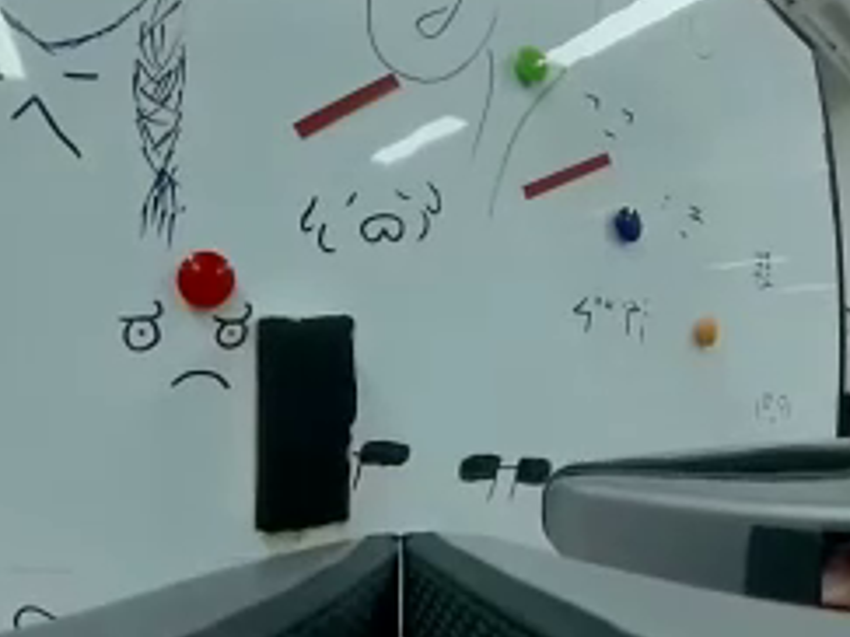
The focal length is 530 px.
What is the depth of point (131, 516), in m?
0.24
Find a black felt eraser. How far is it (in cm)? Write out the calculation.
Position in the image: (302, 481)
Edges: (306, 320), (306, 526)
Size in pixels = 526 - 320 = 206 px
Actual size ≈ 11.7 cm
Depth = focal length × actual size / size in pixels = 530 × 11.7 / 206 = 30.1 cm
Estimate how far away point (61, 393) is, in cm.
23.2
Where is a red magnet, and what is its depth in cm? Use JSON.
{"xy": [201, 281], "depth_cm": 25.9}
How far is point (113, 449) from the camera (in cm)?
24.1
